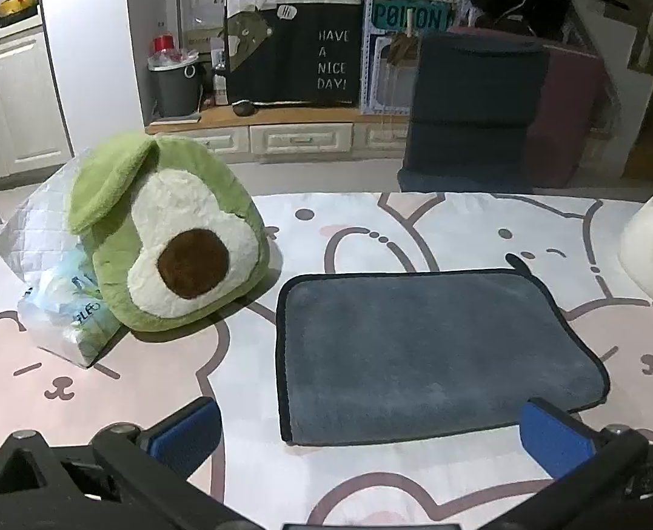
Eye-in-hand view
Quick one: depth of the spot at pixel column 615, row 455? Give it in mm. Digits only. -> 73
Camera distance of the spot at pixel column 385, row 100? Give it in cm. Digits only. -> 199.6
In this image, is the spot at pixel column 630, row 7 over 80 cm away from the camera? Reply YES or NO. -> YES.
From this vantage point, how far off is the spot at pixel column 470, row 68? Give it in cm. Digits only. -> 106.3
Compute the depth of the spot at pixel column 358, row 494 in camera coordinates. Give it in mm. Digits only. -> 314
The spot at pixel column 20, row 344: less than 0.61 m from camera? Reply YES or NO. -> YES.
